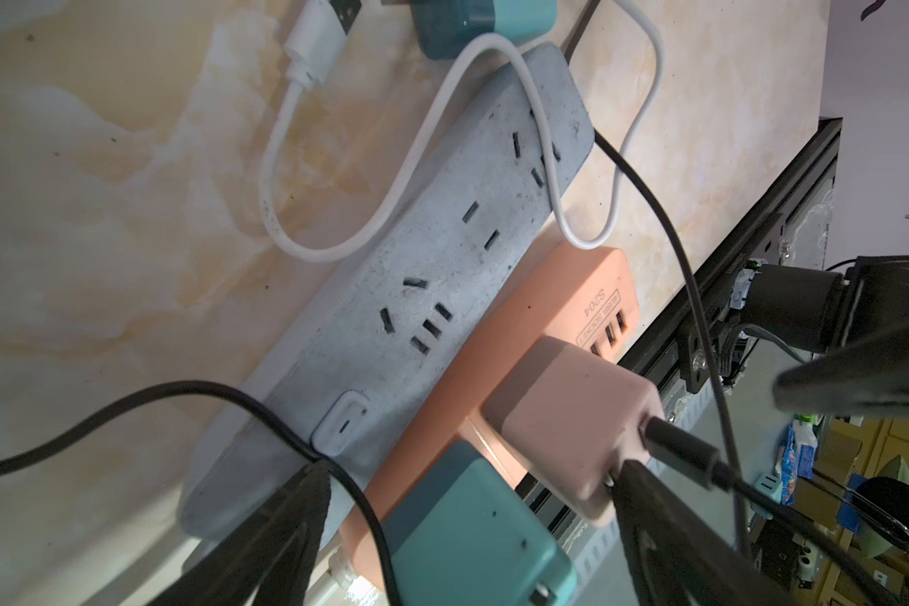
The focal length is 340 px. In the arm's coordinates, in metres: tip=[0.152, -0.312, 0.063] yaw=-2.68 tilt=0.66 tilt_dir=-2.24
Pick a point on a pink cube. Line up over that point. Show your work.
Pink cube: pixel (570, 420)
Going straight down, the gripper lands at: (418, 434)
Error right in the image ≈ 0.033 m
Error up in the image ≈ 0.012 m
Image right, in the arm's axes = (cos(yaw), sin(yaw)) = (cos(-2.68), sin(-2.68)) = (-0.895, -0.445)
Image up, in the arm's axes = (-sin(yaw), cos(yaw)) = (0.445, -0.895)
Move = error right * image right + error up * image up = 0.033 * (-0.895, -0.445) + 0.012 * (0.445, -0.895) = (-0.024, -0.025) m
Target = tip + move = (0.152, -0.312) + (-0.024, -0.025) = (0.128, -0.337) m
Length of the move = sqrt((-0.024)^2 + (-0.025)^2) = 0.035 m
Lined up before moving (within 0.02 m)? 0.035 >= 0.02, so no
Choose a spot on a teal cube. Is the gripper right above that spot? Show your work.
Teal cube: pixel (477, 523)
Going straight down, the gripper lands at: (418, 434)
Error right in the image ≈ 0.000 m
Error up in the image ≈ -0.008 m
Image right, in the arm's axes = (cos(yaw), sin(yaw)) = (cos(-2.68), sin(-2.68)) = (-0.895, -0.445)
Image up, in the arm's axes = (-sin(yaw), cos(yaw)) = (0.445, -0.895)
Move = error right * image right + error up * image up = 0.000 * (-0.895, -0.445) + (-0.008) * (0.445, -0.895) = (-0.004, 0.007) m
Target = tip + move = (0.152, -0.312) + (-0.004, 0.007) = (0.148, -0.305) m
Length of the move = sqrt((-0.004)^2 + 0.007^2) = 0.008 m
Lined up (within 0.02 m)? 0.008 < 0.02, so yes
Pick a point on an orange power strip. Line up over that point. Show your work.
Orange power strip: pixel (565, 314)
Going straight down, the gripper lands at: (418, 434)
Error right in the image ≈ 0.066 m
Error up in the image ≈ 0.032 m
Image right, in the arm's axes = (cos(yaw), sin(yaw)) = (cos(-2.68), sin(-2.68)) = (-0.895, -0.445)
Image up, in the arm's axes = (-sin(yaw), cos(yaw)) = (0.445, -0.895)
Move = error right * image right + error up * image up = 0.066 * (-0.895, -0.445) + 0.032 * (0.445, -0.895) = (-0.045, -0.058) m
Target = tip + move = (0.152, -0.312) + (-0.045, -0.058) = (0.107, -0.370) m
Length of the move = sqrt((-0.045)^2 + (-0.058)^2) = 0.073 m
Lined up before moving (within 0.02 m)? 0.073 >= 0.02, so no
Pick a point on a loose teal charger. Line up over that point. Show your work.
Loose teal charger: pixel (482, 21)
Going straight down, the gripper lands at: (418, 434)
Error right in the image ≈ 0.022 m
Error up in the image ≈ 0.123 m
Image right, in the arm's axes = (cos(yaw), sin(yaw)) = (cos(-2.68), sin(-2.68)) = (-0.895, -0.445)
Image up, in the arm's axes = (-sin(yaw), cos(yaw)) = (0.445, -0.895)
Move = error right * image right + error up * image up = 0.022 * (-0.895, -0.445) + 0.123 * (0.445, -0.895) = (0.035, -0.120) m
Target = tip + move = (0.152, -0.312) + (0.035, -0.120) = (0.187, -0.432) m
Length of the move = sqrt(0.035^2 + (-0.120)^2) = 0.125 m
Lined up before moving (within 0.02 m)? 0.125 >= 0.02, so no
